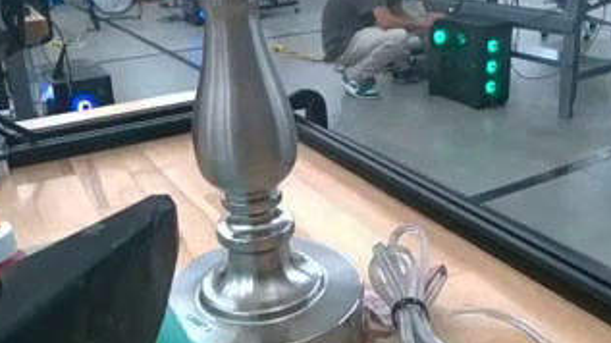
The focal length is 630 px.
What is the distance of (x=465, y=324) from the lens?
401 mm

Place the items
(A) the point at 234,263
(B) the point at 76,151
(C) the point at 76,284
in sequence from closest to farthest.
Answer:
(C) the point at 76,284 → (A) the point at 234,263 → (B) the point at 76,151

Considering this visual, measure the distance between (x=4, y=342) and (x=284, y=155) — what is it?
0.28 m

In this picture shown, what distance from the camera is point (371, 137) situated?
2769 millimetres

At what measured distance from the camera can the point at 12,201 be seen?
2.064ft

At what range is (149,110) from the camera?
2.729 feet

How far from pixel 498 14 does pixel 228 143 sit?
116.54 inches

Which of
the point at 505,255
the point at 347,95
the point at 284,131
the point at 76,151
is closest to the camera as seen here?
the point at 284,131

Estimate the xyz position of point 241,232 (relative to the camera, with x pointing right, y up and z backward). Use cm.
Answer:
(-3.6, -3.5, -36.9)

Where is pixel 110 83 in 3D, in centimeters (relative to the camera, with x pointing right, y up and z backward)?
(-68.2, 31.0, -223.0)

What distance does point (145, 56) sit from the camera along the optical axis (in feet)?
12.45

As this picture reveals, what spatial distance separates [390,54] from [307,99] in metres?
2.76

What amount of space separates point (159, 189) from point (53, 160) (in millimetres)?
174

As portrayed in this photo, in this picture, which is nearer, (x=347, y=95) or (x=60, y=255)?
(x=60, y=255)

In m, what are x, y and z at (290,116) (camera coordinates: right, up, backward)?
(-0.008, 0.031, -0.354)

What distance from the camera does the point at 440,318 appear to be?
0.41 meters

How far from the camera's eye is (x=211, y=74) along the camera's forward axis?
341 millimetres

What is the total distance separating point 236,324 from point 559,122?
108.46 inches

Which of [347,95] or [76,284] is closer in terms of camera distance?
[76,284]

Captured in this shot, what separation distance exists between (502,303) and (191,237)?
0.850 ft

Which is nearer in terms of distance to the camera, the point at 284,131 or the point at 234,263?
the point at 284,131

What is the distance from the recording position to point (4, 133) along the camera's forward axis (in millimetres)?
747

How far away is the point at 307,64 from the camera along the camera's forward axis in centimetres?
389.8
